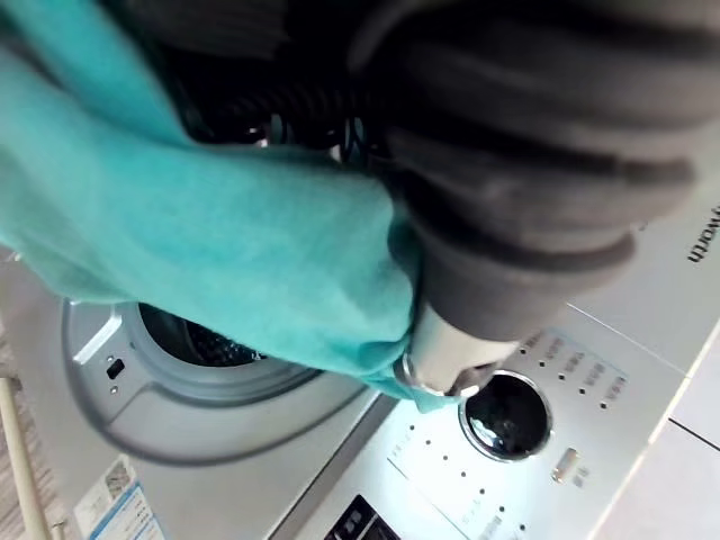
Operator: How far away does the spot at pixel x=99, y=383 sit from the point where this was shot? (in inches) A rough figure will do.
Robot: ~12 in.
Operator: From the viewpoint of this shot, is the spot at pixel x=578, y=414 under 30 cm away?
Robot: Yes.
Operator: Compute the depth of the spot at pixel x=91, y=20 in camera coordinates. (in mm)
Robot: ~66 mm.
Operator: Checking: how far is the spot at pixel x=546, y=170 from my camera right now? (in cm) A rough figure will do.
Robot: ~5 cm.
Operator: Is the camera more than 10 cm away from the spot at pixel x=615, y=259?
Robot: No.
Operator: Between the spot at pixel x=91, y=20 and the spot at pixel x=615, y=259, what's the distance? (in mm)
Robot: ~115 mm.
